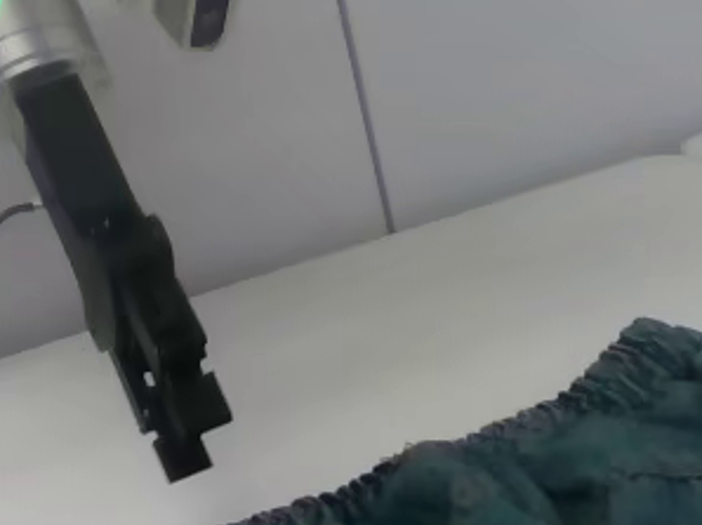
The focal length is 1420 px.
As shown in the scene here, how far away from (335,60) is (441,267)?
144mm

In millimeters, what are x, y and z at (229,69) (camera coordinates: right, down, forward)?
(-72, -114, 855)

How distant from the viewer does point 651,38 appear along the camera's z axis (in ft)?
3.048

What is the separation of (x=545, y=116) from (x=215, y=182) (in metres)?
0.218

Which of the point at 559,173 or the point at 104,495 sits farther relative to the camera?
the point at 559,173

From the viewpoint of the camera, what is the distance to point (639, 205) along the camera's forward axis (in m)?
0.860

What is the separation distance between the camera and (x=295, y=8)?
2.803ft

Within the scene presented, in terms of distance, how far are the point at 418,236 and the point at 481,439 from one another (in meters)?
0.340

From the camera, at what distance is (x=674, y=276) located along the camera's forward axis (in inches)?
29.06

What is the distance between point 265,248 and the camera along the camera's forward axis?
89.9cm

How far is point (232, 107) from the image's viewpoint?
0.863 meters

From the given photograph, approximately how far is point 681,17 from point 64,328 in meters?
0.439

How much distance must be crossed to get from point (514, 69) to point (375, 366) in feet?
0.902

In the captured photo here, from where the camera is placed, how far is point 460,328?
738 millimetres

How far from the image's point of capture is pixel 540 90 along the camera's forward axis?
91.8cm

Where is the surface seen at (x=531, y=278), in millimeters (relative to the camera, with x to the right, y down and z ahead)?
(99, 9, 783)

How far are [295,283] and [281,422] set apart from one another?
0.206 m

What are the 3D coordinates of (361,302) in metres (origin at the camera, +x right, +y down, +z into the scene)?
(0.006, 0.023, 0.810)

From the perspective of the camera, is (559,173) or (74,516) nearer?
(74,516)

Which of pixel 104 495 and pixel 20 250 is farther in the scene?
pixel 20 250

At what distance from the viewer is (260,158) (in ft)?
2.883
